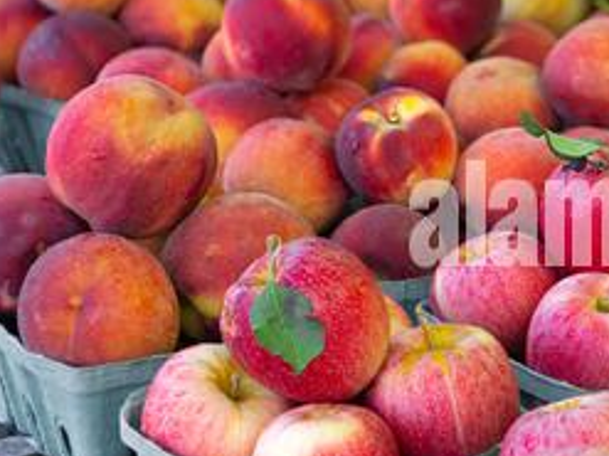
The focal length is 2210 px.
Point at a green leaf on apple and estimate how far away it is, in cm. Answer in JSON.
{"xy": [287, 321], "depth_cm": 93.0}
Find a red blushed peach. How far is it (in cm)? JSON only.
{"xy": [129, 156], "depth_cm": 105.7}
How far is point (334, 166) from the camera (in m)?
1.173
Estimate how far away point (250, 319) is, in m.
0.934
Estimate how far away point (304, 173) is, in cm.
115.6
